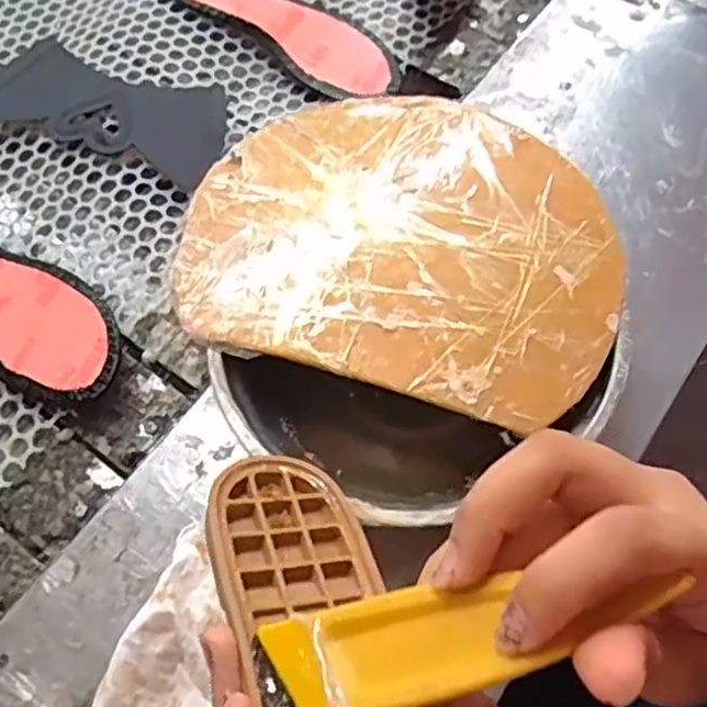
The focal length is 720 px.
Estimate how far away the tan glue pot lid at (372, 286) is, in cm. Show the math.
Edges: (194, 192), (622, 314)
Physical size ~ 25.2 cm
Size in pixels = sqrt((622 - 194)**2 + (314 - 192)**2) = 445 px
Distance from the camera = focal length * physical size / size in pixels = 720 * 25.2 / 445 = 40.8 cm
